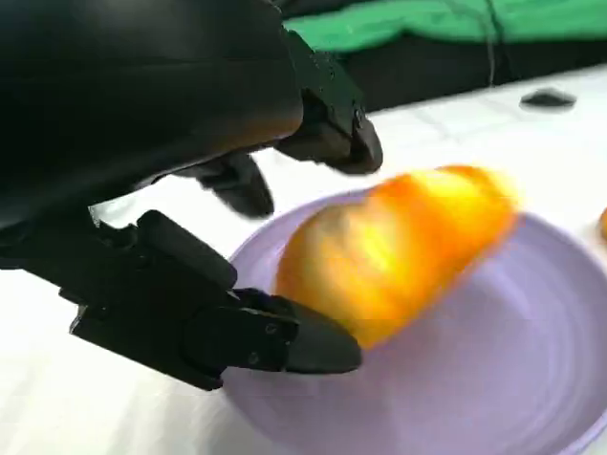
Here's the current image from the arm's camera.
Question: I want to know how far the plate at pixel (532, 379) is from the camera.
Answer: approx. 16.3 centimeters

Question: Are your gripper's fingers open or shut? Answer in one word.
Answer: Open

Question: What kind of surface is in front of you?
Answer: A white, cloth-like surface

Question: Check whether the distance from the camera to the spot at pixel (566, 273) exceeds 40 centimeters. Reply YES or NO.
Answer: NO

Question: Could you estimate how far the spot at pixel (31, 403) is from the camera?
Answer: approx. 19.9 centimeters

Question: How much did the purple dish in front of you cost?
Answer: I can't tell its price from a photo.

